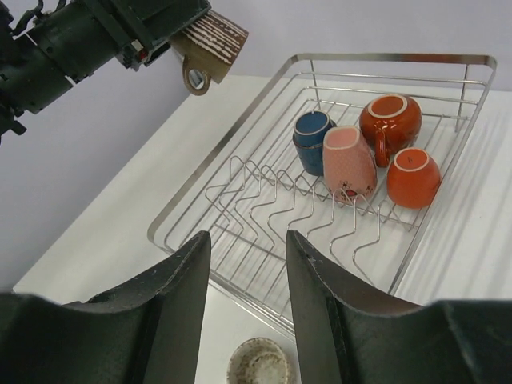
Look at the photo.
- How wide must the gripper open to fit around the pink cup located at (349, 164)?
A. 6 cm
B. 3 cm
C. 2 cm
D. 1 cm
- A.
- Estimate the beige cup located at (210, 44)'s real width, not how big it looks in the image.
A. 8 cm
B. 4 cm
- A.
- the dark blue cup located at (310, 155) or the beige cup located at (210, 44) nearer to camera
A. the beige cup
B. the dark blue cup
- A.
